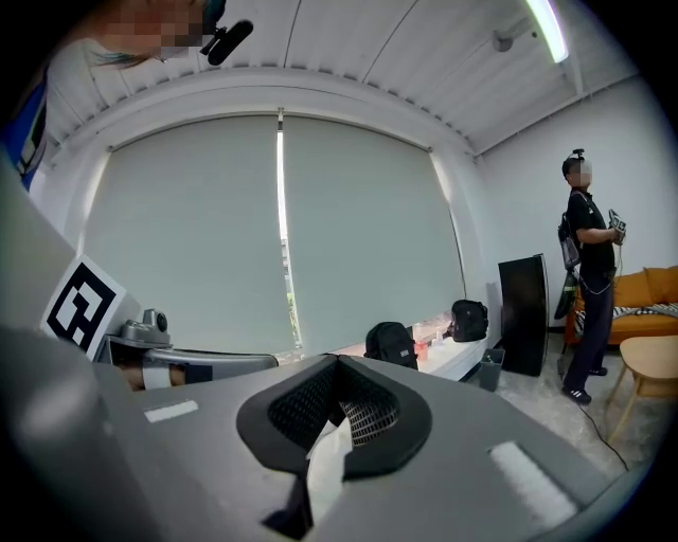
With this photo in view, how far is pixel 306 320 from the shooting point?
0.916 metres

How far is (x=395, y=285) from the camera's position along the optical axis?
45.72 inches

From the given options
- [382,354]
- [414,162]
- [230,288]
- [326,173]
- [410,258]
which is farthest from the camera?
[414,162]

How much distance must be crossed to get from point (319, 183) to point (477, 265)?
175.1 cm

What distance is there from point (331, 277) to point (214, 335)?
2.472ft

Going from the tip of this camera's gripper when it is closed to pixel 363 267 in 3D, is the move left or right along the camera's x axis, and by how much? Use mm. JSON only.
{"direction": "right", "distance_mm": 184}

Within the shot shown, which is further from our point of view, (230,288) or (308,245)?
(308,245)

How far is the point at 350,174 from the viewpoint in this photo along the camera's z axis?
1.130 m

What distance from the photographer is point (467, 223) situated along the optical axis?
1447 millimetres

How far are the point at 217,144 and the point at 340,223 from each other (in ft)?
3.554

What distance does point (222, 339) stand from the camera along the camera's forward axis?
0.735m

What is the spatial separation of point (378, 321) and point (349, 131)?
5.453 feet

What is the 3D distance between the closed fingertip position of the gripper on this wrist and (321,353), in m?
0.927

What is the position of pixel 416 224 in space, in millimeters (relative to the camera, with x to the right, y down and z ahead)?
(709, -444, 1323)

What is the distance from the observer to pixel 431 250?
1.364m

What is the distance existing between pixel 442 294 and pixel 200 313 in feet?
6.103

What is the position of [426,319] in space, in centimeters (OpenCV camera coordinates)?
(76.2, 38.7, 125.5)

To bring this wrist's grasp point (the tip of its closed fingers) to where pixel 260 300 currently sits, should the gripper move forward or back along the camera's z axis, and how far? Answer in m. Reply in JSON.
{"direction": "forward", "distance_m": 0.725}

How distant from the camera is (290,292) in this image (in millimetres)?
898

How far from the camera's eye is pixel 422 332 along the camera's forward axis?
49.71 inches

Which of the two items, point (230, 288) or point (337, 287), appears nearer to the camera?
point (230, 288)

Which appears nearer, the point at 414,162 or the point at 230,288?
the point at 230,288

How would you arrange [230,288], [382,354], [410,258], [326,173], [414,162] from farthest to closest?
[414,162]
[410,258]
[326,173]
[382,354]
[230,288]

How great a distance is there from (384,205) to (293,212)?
28.13 inches

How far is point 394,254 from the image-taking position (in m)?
1.188

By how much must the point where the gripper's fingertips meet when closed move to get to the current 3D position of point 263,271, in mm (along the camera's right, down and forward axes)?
(-411, -69, 746)

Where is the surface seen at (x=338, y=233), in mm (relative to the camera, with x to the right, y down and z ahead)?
(4, -270, 1040)
